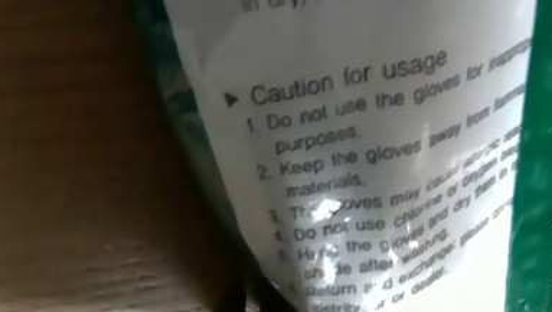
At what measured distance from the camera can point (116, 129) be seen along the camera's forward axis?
0.07m

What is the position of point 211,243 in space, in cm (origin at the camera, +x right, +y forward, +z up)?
(-1.2, 8.9, -1.7)

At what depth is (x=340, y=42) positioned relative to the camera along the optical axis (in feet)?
0.20

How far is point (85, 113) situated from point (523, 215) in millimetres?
85

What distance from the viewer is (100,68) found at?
6.8 centimetres

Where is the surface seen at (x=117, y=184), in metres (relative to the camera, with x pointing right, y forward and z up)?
(-0.027, 0.078, -0.005)

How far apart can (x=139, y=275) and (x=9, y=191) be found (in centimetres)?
2.8

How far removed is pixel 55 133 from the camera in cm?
7.0

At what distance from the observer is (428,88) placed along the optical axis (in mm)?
68

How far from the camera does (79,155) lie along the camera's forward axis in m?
0.07

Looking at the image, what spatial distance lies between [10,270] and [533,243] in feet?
0.34

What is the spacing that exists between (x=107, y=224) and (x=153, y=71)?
30mm

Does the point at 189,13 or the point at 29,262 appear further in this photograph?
the point at 29,262

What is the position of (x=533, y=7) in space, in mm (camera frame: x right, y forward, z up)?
(41, 76, 24)

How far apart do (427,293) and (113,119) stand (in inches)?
2.51

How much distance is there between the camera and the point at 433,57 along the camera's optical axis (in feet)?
0.22

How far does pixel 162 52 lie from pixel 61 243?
0.04 meters

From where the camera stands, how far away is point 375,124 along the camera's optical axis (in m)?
0.07

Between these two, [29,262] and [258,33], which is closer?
[258,33]

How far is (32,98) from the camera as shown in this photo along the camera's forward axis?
67mm
